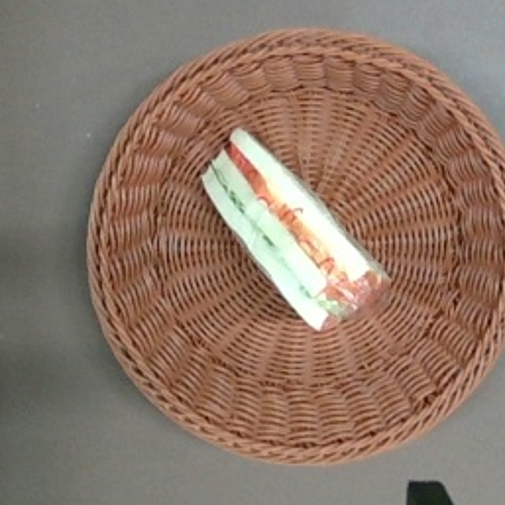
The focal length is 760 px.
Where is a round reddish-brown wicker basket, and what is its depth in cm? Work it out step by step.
Pixel: (152, 340)
Endpoints: (307, 30), (307, 462)
Span in pixels = 462 - 30 = 432 px
True span ≈ 29.1 cm
Distance = focal length · true span / span in pixels = 760 · 29.1 / 432 = 51.2 cm
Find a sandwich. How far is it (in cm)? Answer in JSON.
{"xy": [291, 228], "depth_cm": 46.5}
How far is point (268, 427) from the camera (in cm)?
53.3
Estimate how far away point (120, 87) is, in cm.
55.2
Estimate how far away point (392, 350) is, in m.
0.556
